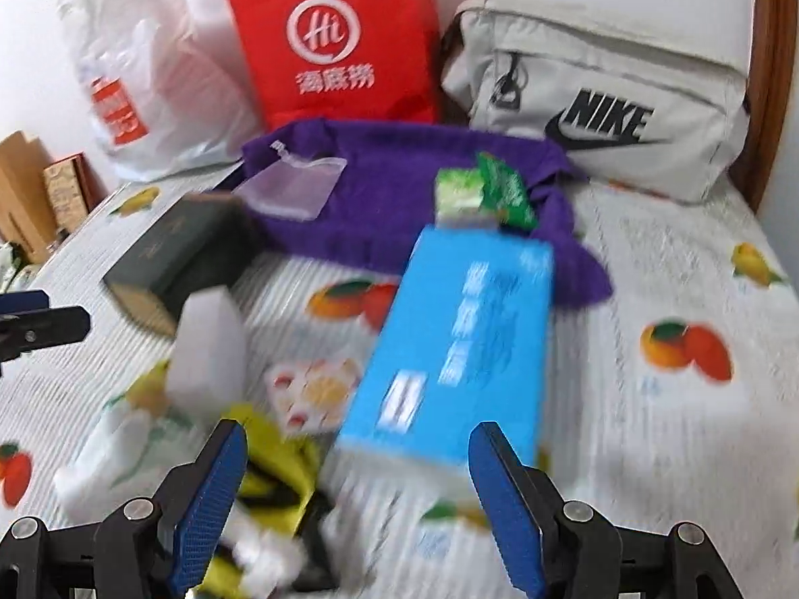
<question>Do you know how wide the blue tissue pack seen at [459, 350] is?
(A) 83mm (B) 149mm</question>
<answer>A</answer>
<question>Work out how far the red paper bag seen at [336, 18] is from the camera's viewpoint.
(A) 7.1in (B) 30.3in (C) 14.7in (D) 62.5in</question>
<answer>C</answer>
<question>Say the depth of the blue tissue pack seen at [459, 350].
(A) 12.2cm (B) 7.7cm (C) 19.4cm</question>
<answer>C</answer>
